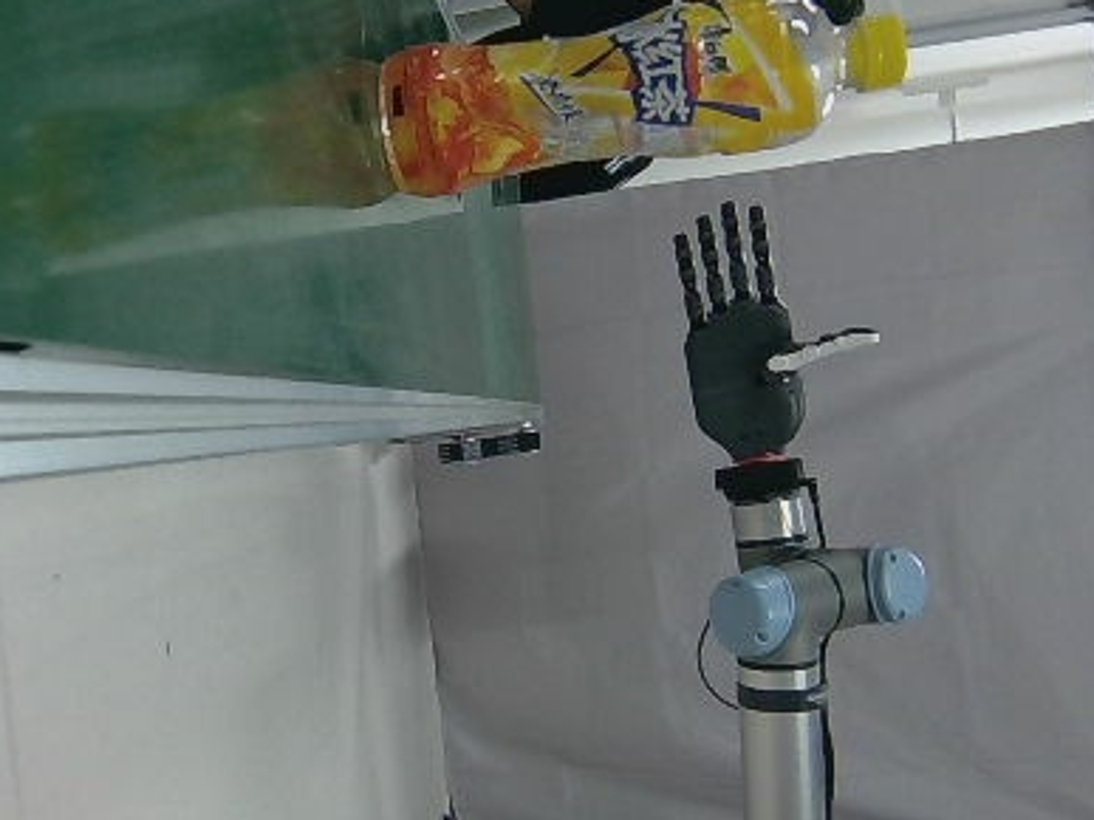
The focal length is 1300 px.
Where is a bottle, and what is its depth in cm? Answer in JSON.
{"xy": [736, 72], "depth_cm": 56.8}
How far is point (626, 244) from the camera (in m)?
1.692
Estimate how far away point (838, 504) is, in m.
1.656
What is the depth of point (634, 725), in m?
1.717
